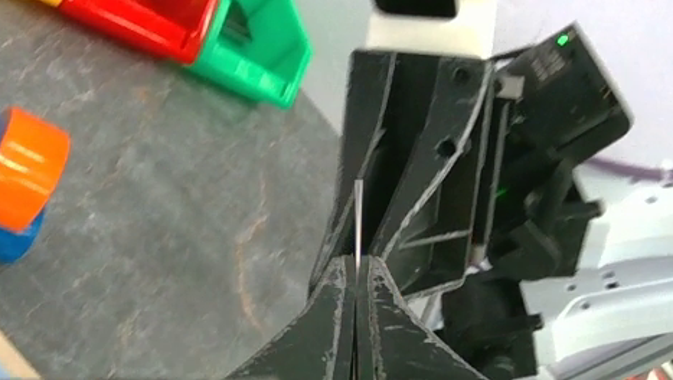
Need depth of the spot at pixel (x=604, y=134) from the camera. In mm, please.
345 millimetres.

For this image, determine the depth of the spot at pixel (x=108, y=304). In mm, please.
395 millimetres.

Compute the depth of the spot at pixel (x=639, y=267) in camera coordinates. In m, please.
0.447 metres.

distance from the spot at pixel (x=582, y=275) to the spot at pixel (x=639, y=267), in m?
0.041 metres.

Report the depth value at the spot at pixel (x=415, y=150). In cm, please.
25.6 centimetres.

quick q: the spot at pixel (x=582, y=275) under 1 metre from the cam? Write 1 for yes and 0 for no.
1

